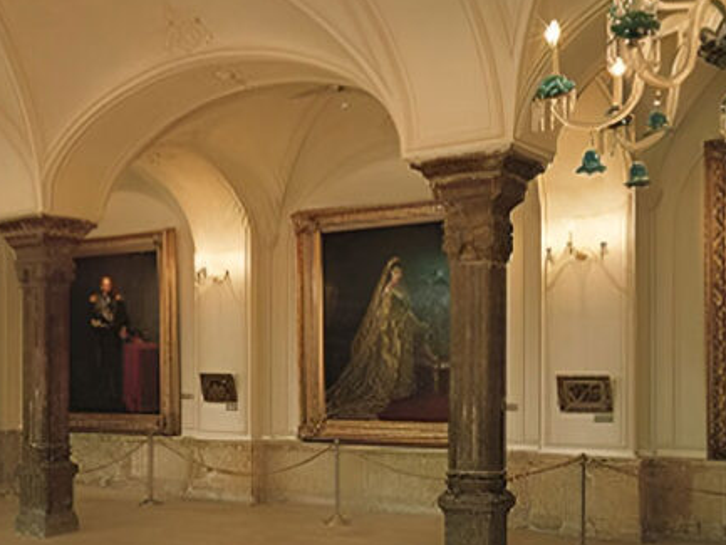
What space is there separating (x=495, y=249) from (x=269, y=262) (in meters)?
5.67

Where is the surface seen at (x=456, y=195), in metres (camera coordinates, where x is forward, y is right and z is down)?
(7.92, 0.69, -0.58)

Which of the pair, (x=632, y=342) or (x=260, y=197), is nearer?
(x=632, y=342)

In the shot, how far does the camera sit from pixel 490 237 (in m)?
7.81

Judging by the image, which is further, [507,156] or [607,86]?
[607,86]

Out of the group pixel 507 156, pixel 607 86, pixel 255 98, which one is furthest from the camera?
pixel 255 98

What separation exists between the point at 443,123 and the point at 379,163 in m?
4.41

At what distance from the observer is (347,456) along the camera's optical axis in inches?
484

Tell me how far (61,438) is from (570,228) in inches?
219

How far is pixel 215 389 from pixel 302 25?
240 inches

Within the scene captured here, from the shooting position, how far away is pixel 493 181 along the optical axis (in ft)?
25.4

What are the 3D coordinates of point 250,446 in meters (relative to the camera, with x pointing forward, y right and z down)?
(12.82, -1.40, 2.15)

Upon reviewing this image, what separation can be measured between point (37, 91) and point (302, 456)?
17.9 ft

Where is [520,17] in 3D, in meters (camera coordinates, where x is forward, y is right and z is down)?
(7.42, 1.08, -1.78)

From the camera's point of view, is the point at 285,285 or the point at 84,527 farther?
the point at 285,285

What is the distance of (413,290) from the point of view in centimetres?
1209

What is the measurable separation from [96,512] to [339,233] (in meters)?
4.35

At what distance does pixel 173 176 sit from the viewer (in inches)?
504

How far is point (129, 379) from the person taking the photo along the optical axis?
555 inches

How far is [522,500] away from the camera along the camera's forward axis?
1090 cm

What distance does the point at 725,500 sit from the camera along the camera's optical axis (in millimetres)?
10275

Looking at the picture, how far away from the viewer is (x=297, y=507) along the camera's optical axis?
1243 centimetres

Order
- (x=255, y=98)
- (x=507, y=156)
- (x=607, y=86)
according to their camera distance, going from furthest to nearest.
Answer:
(x=255, y=98), (x=607, y=86), (x=507, y=156)
